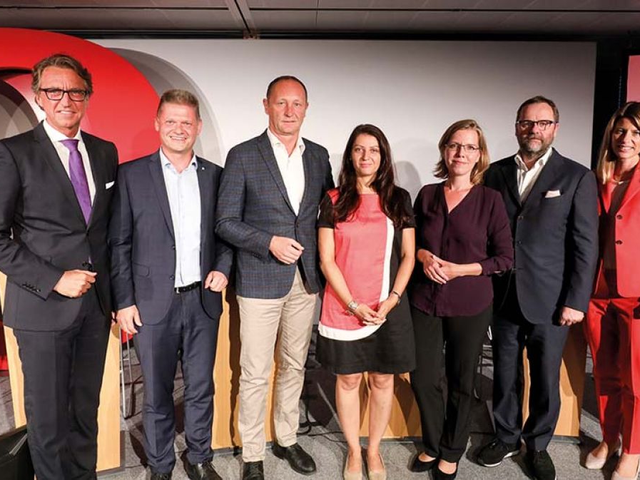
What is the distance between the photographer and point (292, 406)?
254 centimetres

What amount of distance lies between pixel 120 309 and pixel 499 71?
12.6 ft

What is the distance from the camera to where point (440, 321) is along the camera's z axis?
2.28 meters

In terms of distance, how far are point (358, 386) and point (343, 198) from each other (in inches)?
34.8

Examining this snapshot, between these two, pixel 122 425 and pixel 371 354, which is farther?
pixel 122 425

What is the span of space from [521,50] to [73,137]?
154 inches

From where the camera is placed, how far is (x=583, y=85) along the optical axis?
444 centimetres

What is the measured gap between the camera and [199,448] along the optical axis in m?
2.38

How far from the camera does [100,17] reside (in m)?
4.05

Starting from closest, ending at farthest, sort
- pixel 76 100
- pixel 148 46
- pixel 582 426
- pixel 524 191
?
pixel 76 100 → pixel 524 191 → pixel 582 426 → pixel 148 46

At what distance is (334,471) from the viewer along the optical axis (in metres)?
2.52

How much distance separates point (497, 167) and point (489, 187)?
0.17m

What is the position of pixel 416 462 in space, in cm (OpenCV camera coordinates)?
(49, 114, 252)

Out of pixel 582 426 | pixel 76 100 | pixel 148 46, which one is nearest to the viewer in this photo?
pixel 76 100

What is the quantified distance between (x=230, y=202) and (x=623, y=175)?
1.89m

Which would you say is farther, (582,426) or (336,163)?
(336,163)

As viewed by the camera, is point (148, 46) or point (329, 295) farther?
point (148, 46)

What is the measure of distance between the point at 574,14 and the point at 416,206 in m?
2.73

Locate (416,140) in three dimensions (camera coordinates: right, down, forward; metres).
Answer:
(0.89, -0.91, 4.53)

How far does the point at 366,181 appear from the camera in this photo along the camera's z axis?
86.4 inches

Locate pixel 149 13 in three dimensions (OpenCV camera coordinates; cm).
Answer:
(-135, -179, 393)

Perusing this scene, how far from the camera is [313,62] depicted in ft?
14.5

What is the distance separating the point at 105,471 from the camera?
2.52 m
